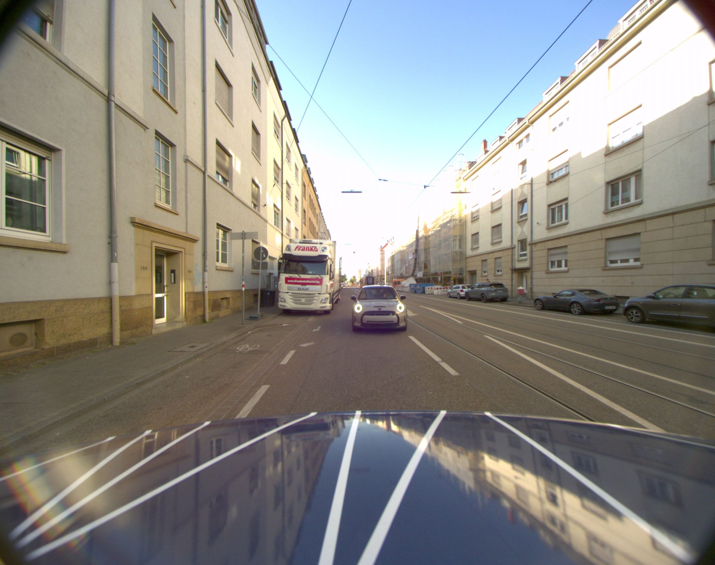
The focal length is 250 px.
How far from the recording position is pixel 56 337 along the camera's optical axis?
4505mm

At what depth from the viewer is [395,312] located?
7.40 metres

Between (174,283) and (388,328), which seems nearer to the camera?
(388,328)

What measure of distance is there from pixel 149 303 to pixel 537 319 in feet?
46.2

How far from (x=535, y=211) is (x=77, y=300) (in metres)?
25.2

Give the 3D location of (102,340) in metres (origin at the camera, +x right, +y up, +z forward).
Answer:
(-5.48, -1.18, 5.37)

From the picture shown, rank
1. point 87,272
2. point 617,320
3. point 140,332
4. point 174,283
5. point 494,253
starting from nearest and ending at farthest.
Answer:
point 87,272, point 140,332, point 174,283, point 617,320, point 494,253

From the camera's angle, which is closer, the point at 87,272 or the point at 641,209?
the point at 87,272

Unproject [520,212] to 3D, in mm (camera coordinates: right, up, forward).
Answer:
(13952, 6261, 21677)

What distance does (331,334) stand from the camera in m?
8.23

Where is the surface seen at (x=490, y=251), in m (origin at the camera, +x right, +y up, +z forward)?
(13.52, 3.45, 25.74)

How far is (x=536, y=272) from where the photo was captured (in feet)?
64.6

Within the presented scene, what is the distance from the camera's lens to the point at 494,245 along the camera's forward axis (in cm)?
2523

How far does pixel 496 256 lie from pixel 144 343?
1060 inches

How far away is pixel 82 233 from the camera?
4968 mm

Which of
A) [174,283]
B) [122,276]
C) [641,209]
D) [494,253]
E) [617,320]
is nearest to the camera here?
[122,276]

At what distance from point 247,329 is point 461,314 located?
9935 mm

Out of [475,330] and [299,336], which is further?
[475,330]

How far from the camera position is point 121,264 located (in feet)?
19.2

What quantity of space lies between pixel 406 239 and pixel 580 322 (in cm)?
4572

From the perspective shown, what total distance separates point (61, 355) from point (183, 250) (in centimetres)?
417

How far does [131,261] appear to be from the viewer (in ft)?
20.0

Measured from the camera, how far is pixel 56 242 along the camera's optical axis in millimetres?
4539
